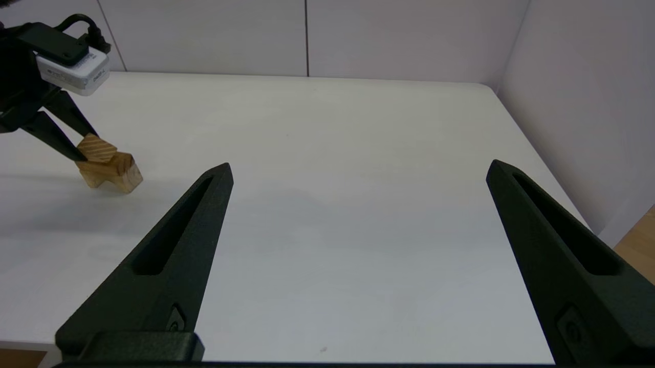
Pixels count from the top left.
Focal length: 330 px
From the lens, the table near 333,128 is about 54cm away.
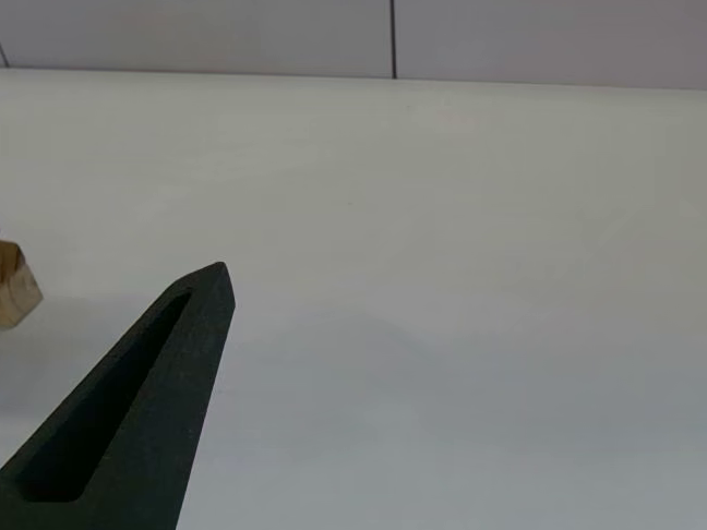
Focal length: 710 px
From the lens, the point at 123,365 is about 10cm away.
